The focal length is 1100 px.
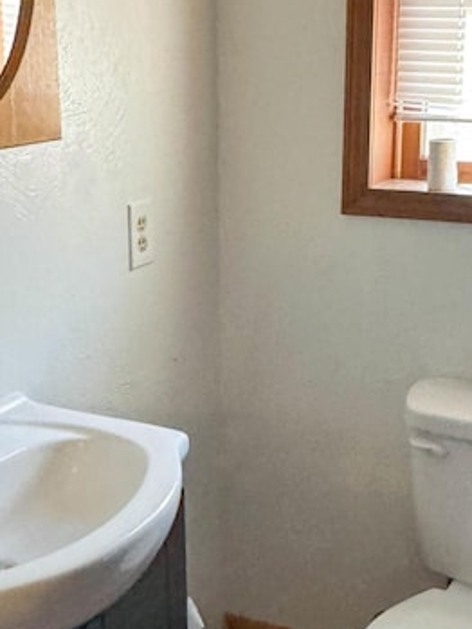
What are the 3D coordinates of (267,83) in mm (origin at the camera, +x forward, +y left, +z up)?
(2259, -65, 471)

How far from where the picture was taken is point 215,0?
7.40ft

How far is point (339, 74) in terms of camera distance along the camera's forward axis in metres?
2.18

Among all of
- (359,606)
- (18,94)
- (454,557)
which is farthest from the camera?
(359,606)

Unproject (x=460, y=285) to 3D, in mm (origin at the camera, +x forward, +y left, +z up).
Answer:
(2168, -443, 57)

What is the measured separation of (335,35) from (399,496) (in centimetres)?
96

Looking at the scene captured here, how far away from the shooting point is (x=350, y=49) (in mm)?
2148

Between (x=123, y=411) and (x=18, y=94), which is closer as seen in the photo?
(x=18, y=94)

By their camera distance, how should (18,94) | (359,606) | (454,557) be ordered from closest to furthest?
1. (18,94)
2. (454,557)
3. (359,606)

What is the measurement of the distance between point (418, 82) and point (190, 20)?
0.47 metres

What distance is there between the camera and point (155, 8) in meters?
2.06

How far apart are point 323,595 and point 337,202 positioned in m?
0.89

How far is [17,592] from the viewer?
4.08 feet

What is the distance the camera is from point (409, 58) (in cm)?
218

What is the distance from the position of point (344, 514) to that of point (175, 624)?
75cm

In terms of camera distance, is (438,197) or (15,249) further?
(438,197)

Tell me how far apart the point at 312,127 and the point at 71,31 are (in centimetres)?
59

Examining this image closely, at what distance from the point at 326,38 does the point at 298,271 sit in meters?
0.48

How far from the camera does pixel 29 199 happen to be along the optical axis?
1.79 metres

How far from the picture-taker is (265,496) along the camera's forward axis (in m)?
2.48

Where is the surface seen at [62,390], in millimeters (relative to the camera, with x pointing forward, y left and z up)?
(1931, 303, -132)

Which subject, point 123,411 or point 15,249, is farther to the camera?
point 123,411

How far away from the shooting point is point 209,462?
245cm
